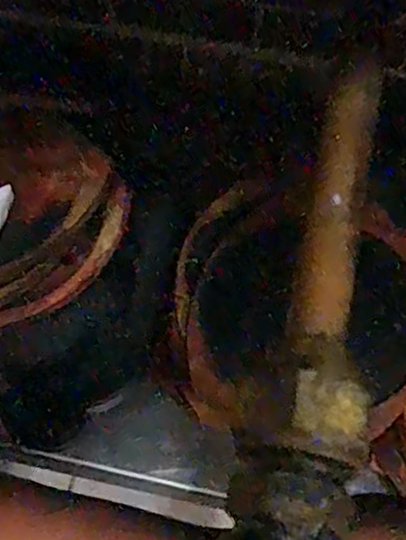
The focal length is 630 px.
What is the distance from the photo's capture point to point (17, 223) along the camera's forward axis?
59.4 cm

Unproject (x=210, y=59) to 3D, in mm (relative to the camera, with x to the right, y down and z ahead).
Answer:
(6, -204, 631)

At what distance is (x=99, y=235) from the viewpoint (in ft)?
1.939

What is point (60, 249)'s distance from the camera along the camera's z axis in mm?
586

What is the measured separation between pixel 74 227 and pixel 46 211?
3.4 centimetres

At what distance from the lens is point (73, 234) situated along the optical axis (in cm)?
58.9

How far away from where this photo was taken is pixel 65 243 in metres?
0.587

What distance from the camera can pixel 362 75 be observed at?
0.633 metres

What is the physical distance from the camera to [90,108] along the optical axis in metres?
0.713

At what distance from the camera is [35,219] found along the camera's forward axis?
0.596 meters

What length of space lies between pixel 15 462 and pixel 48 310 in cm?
19.3

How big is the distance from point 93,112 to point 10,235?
8.02 inches

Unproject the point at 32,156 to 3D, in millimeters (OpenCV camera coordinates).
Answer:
(-200, -133, 737)

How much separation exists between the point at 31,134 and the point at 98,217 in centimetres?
18.7

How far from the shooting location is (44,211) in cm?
59.9

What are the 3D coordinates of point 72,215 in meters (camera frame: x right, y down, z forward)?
(-0.124, -0.051, 0.594)
